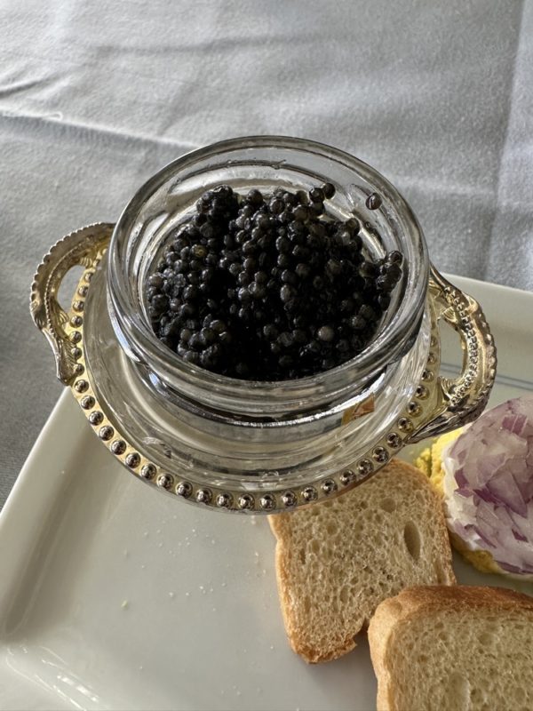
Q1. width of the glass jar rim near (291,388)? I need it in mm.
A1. 57 mm.

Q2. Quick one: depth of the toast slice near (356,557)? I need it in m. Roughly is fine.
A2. 0.23 m.

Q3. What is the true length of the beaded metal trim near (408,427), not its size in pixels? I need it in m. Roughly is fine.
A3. 0.09 m.

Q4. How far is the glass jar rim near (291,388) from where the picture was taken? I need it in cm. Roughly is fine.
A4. 17 cm.

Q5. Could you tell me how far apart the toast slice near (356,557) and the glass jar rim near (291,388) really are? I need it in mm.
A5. 70 mm.

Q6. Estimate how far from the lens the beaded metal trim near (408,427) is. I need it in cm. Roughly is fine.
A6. 21 cm.

